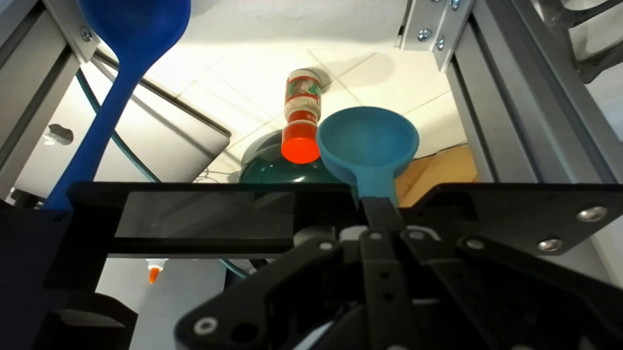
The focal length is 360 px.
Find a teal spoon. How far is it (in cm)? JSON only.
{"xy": [367, 135], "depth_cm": 22.6}
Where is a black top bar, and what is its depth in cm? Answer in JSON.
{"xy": [204, 214], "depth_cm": 18.9}
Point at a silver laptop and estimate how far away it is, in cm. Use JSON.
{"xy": [170, 131], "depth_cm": 51.2}
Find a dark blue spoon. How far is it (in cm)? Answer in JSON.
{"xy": [136, 28], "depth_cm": 29.7}
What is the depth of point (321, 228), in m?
0.193
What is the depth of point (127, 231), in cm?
20.2
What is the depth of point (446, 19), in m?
0.319
